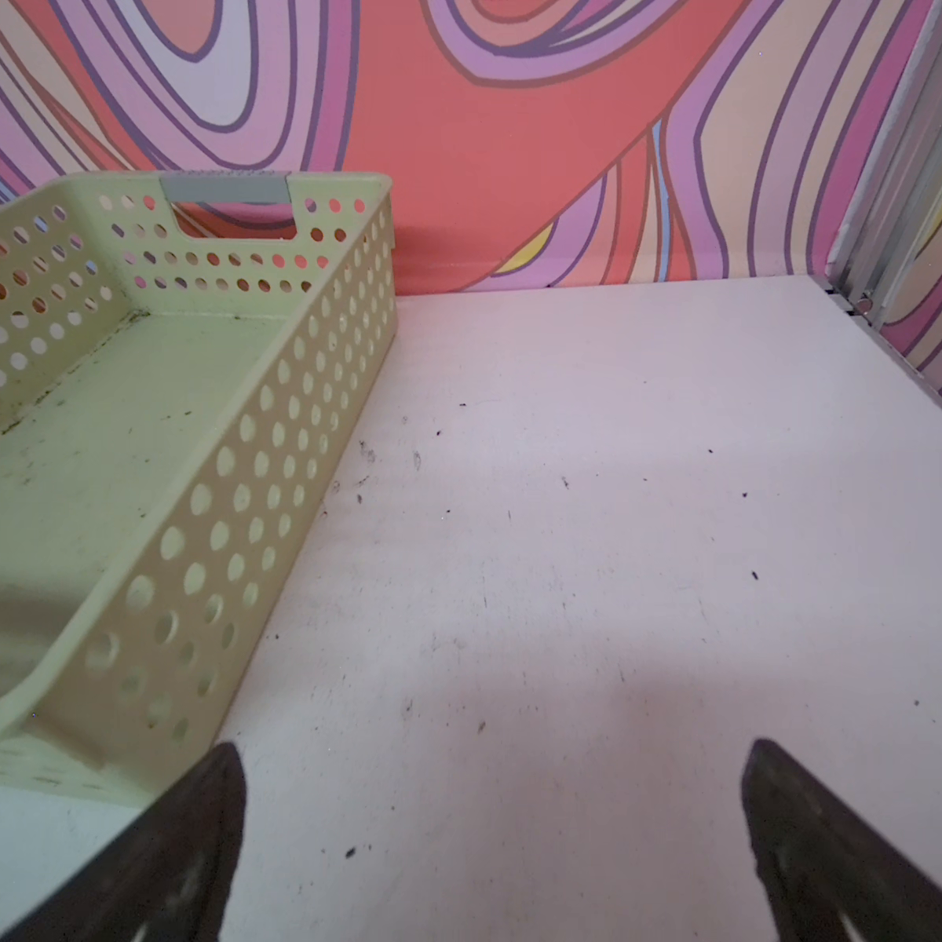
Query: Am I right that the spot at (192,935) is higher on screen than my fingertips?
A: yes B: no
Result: B: no
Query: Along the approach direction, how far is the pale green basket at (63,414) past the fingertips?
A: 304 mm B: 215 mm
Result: B: 215 mm
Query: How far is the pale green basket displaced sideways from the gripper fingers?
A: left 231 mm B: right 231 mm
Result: A: left 231 mm
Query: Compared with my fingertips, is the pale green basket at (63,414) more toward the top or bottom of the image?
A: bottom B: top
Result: B: top
